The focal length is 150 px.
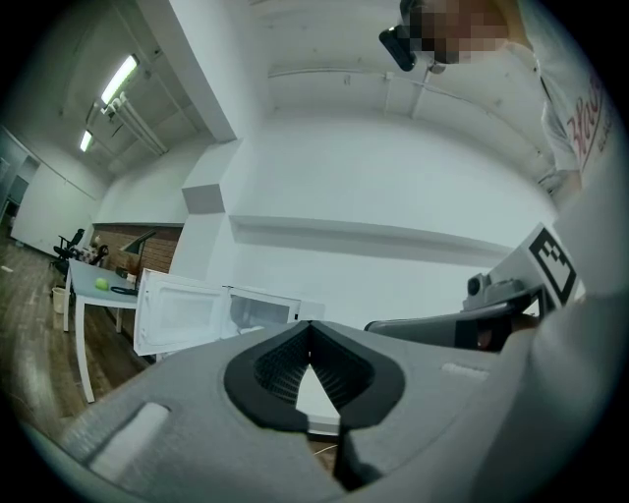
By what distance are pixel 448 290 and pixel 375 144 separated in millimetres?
1312

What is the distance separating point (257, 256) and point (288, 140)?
109.9 centimetres

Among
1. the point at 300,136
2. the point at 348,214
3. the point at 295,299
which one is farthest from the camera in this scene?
the point at 300,136

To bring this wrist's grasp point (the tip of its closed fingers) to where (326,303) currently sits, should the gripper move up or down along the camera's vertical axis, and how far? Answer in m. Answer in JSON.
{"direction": "down", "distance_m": 0.280}

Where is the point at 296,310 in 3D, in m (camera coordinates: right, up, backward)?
(-0.063, -0.246, -0.564)

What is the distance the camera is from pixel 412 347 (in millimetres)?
62

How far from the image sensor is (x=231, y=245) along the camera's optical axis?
40.95 inches

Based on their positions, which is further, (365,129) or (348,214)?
(365,129)

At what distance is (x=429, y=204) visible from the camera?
2.840 feet

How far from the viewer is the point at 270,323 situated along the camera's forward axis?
0.794 m

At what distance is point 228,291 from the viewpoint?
601 millimetres

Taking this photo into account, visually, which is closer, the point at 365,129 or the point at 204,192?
the point at 204,192

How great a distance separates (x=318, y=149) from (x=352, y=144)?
0.298 m

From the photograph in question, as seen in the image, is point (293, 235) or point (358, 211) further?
point (293, 235)

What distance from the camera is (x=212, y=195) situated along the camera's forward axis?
2.940 ft

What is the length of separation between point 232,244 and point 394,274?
1.177m

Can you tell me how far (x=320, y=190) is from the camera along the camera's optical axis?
0.969 meters

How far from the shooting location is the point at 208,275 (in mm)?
831

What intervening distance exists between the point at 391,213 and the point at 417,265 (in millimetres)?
405

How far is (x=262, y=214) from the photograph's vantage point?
94.9cm

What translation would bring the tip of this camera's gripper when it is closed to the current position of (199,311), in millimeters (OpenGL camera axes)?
(-430, -180, -341)

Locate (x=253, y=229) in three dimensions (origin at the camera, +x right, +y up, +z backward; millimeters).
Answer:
(-461, 158, -1110)

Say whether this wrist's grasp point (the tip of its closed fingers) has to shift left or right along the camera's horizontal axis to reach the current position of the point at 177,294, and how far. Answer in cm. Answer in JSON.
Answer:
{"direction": "left", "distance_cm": 43.7}

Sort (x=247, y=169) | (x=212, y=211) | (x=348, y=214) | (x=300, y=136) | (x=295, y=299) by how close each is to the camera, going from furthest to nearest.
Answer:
(x=300, y=136) > (x=247, y=169) > (x=212, y=211) > (x=348, y=214) > (x=295, y=299)

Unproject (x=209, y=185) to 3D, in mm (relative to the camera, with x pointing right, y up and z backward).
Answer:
(-704, 444, -858)

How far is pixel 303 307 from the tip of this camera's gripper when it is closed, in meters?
0.459

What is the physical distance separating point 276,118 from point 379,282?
2030mm
